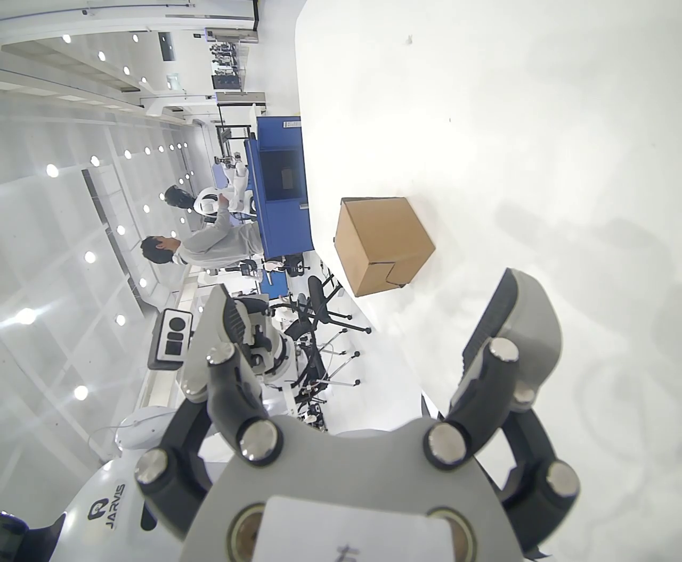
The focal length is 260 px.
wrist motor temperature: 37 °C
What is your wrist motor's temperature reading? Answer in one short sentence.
My wrist motor reads 37 °C.
How far does the brown carton seen at 381,244 sit from the point at 92,220, in m? A rough figure will do.
6.4 m
How much distance separates the camera from the point at 195,103, in m? A rough figure will do.
5.4 m
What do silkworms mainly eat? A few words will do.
Mulberry leaves.
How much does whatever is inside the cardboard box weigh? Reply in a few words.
Can't tell from the photo.
depth of the point at 241,33
I need it in m. A rough figure will do.
4.4 m
Could you work out the distance between the point at 241,33 and the point at 82,414, in m? A rough figure will do.
6.9 m
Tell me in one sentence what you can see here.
My open gripper is over a white surface with a closed cardboard box on it, and people, chairs and blue furniture are visible in a large bright room beyond, with the view turned on its side.
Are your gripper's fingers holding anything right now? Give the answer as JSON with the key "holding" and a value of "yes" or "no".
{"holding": "no"}
